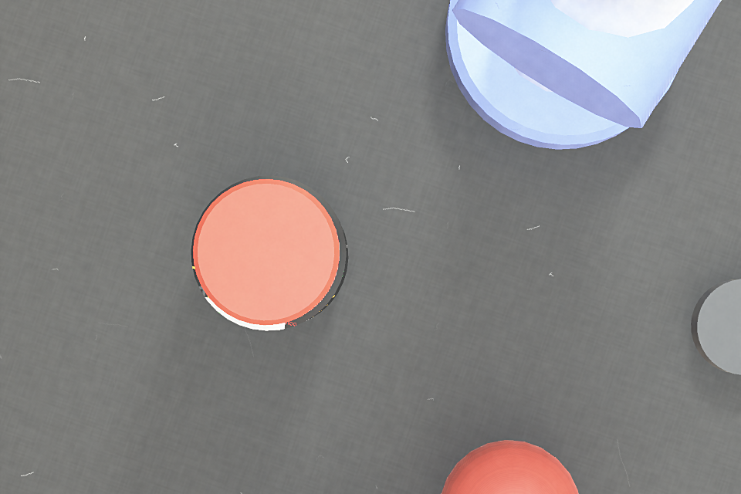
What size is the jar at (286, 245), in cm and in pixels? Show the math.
Actual size ~ 6.7 cm
Edges: (198, 283), (340, 222)
Apparent size = sqrt((340 - 198)**2 + (283 - 222)**2) = 155 px
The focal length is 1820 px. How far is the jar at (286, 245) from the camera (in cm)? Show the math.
Distance = focal length * actual size / apparent size = 1820 * 6.7 / 155 = 78.7 cm
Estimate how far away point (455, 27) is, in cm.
82.9
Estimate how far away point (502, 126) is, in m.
0.835
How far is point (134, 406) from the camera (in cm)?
86.0
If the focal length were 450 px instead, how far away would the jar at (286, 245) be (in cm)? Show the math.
Distance = focal length * actual size / apparent size = 450 * 6.7 / 155 = 19.5 cm
